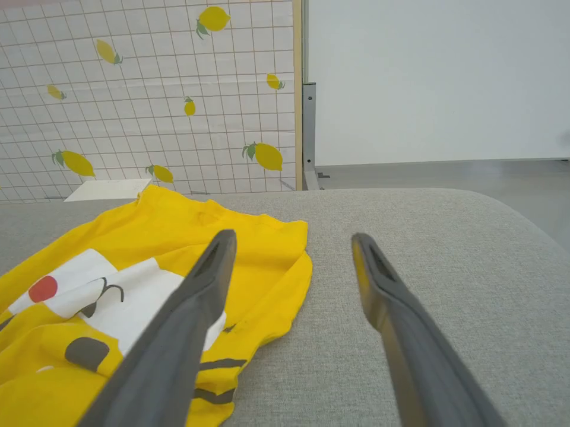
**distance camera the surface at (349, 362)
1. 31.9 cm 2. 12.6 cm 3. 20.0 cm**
3

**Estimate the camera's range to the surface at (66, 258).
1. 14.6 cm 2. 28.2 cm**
2

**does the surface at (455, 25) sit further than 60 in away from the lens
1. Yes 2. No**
2

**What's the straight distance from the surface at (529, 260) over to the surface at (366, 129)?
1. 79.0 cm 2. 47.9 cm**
1

